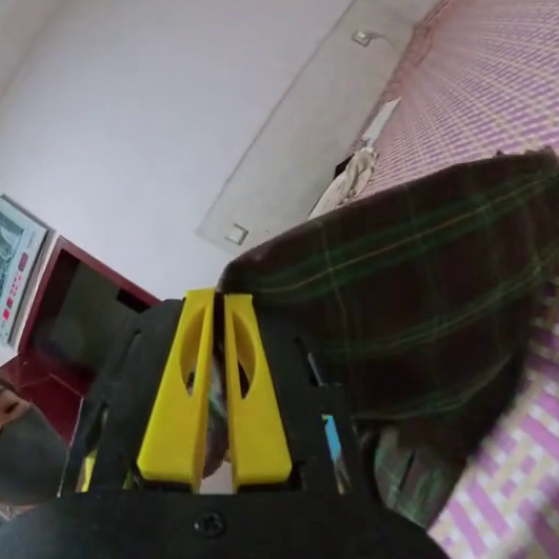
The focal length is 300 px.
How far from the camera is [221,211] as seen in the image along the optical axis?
1.617 meters

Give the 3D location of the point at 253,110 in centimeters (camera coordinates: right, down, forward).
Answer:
(-11.7, -95.9, 153.2)

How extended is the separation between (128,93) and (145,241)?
36.00 inches

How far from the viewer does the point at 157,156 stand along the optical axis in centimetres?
150.7

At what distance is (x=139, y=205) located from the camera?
5.087 feet

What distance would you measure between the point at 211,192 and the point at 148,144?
1.521 feet

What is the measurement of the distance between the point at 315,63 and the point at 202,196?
105.5cm

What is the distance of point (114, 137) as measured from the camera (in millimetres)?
1445

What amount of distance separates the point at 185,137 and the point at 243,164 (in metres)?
0.366

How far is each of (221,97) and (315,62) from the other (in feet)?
1.986

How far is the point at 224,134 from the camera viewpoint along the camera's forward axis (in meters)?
1.537

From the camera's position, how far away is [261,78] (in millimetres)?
1499

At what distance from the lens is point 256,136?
1.565 m

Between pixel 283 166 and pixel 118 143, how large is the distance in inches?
38.36

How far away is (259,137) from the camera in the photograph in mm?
1569

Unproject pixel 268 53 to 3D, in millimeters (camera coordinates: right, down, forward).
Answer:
(-3, -1324, 1468)

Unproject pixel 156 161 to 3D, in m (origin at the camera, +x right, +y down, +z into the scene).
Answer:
(-0.677, -0.683, 1.512)

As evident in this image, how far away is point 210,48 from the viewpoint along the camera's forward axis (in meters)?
1.412
